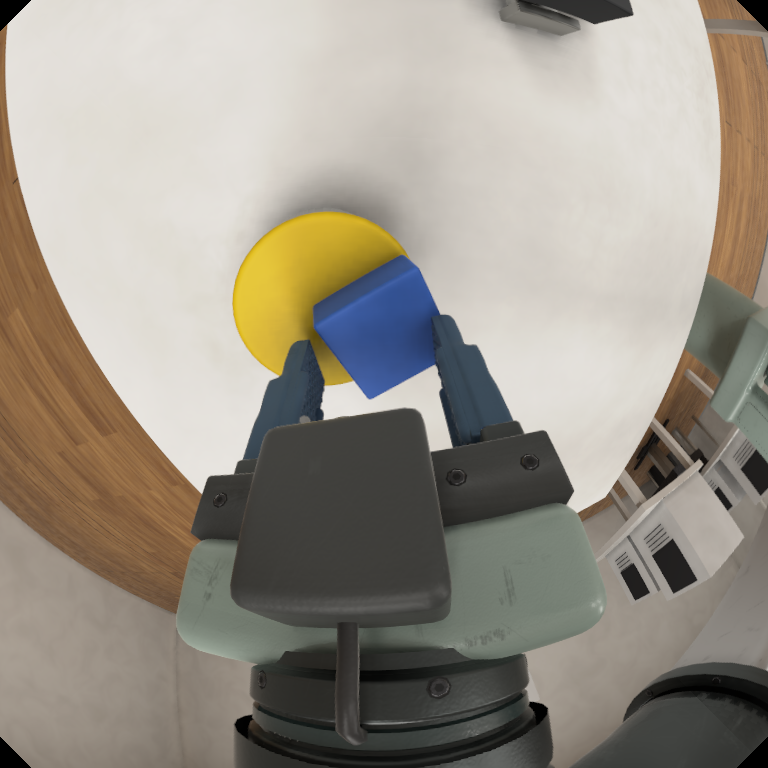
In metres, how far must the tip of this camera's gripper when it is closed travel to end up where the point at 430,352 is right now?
0.029

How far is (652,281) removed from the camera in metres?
0.296

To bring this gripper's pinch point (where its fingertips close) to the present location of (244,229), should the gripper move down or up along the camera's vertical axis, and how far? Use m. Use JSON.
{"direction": "up", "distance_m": 0.095}

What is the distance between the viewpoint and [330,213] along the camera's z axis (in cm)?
13.4

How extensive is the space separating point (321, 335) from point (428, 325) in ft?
0.169

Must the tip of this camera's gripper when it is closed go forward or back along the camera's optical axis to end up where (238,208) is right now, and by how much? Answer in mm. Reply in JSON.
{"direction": "forward", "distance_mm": 26}

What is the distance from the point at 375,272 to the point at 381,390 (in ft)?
0.203

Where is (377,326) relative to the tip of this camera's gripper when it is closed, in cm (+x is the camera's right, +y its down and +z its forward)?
(0.2, -1.0, -1.2)

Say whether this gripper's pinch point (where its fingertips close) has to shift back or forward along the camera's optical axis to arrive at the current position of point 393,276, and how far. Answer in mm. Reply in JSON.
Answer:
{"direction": "back", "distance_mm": 22}

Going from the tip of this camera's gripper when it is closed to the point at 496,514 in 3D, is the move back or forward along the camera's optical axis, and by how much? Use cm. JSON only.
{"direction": "back", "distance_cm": 9.8}

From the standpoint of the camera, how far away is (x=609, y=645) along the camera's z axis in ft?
6.633

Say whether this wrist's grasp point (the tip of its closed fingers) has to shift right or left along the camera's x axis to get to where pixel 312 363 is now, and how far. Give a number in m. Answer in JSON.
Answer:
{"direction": "left", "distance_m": 0.030}

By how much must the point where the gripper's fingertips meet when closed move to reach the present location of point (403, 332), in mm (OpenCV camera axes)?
(14, -8, -7)

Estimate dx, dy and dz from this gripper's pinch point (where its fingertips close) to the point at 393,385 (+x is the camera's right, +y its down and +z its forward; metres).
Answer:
(0.010, 0.018, 0.011)

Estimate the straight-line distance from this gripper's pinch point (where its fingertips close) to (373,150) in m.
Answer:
0.149

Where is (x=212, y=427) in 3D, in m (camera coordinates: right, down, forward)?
(-0.179, 0.045, 0.293)

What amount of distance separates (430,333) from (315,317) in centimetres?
5.7

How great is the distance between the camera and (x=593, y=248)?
255 mm

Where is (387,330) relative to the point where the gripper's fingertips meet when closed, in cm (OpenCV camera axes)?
(0.6, -0.8, -1.0)

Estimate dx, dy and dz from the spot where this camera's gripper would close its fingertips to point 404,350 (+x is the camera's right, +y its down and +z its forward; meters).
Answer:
(0.015, 0.000, -0.001)
